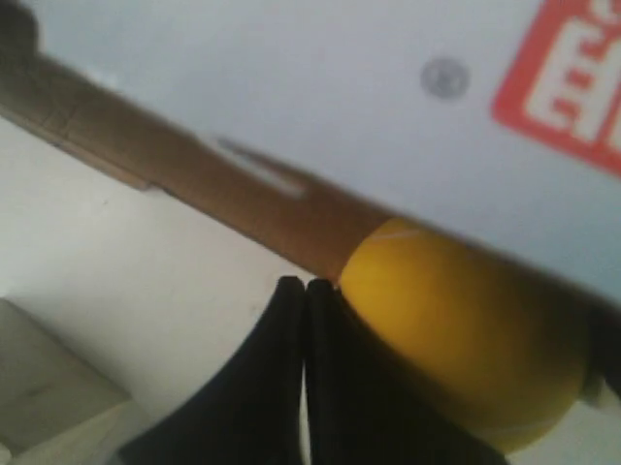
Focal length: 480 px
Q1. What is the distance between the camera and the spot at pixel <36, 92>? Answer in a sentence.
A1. In camera coordinates, the spot at pixel <36, 92> has a depth of 0.186m.

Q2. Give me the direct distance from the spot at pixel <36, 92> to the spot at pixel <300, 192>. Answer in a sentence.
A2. As the crow flies, the spot at pixel <36, 92> to the spot at pixel <300, 192> is 0.111m.

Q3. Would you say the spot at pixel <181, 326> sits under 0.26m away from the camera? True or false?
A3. True.

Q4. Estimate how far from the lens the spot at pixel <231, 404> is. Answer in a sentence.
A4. By my estimate, the spot at pixel <231, 404> is 0.071m from the camera.

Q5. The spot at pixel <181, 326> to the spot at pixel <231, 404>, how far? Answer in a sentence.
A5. A string stretched from the spot at pixel <181, 326> to the spot at pixel <231, 404> would measure 0.098m.

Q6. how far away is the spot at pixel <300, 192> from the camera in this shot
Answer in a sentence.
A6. The spot at pixel <300, 192> is at a depth of 0.167m.

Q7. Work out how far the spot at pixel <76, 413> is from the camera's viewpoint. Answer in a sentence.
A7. By my estimate, the spot at pixel <76, 413> is 0.127m from the camera.

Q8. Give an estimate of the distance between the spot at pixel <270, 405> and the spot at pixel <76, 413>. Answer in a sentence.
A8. A string stretched from the spot at pixel <270, 405> to the spot at pixel <76, 413> would measure 0.081m.

